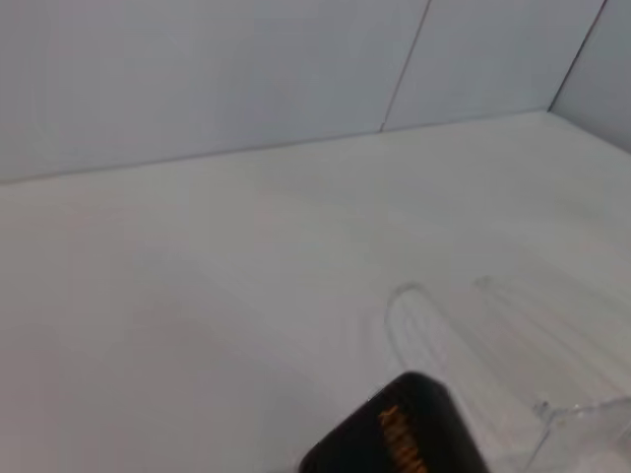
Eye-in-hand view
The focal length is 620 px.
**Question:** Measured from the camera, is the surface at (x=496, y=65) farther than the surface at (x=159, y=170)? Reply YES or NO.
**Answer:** YES.

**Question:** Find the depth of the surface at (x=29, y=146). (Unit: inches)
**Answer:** Approximately 15.1in.

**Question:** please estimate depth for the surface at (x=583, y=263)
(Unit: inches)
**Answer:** Roughly 20.9in.

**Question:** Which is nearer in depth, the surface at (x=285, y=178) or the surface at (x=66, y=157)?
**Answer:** The surface at (x=66, y=157) is closest.

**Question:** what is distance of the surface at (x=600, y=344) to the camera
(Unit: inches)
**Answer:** About 17.3in from the camera.

